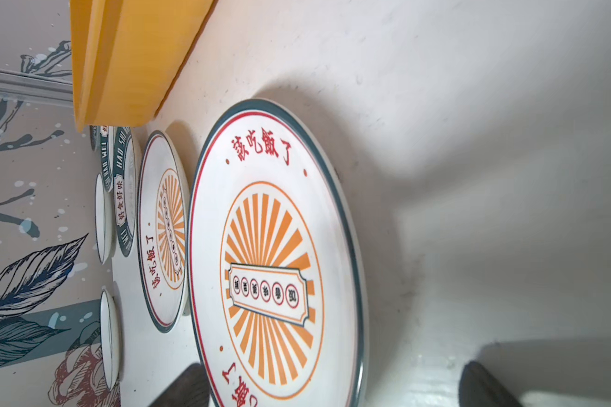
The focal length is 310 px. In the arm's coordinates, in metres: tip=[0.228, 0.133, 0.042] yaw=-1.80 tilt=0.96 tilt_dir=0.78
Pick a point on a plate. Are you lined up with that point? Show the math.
Plate: at (162, 200)
Going straight down, the gripper lands at: (399, 345)
Gap right in the picture: about -0.308 m
Gap up in the picture: about 0.047 m
Picture right, in the arm's axes = (cos(yaw), sin(yaw)) = (cos(-1.80), sin(-1.80)) = (-0.227, -0.974)
Picture up, in the arm's axes = (-sin(yaw), cos(yaw)) = (0.974, -0.227)
Move = gap right * picture right + gap up * picture up = -0.308 * (-0.227, -0.974) + 0.047 * (0.974, -0.227) = (0.116, 0.289) m
Goal = tip + move = (0.228, 0.133) + (0.116, 0.289) = (0.344, 0.422) m
Length of the move = sqrt(0.116^2 + 0.289^2) = 0.311 m
Lined up (within 0.02 m)? 0.311 >= 0.02, so no
